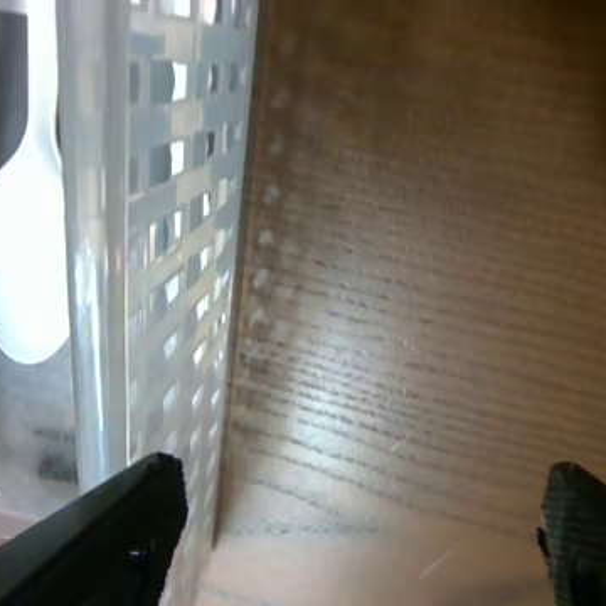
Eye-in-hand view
forward gripper travel left to the spoon at pixel (19, 236) (cm): 9.0
claw alignment to the spoon at pixel (19, 236) (cm; positive means right and up): -10.7, 1.9
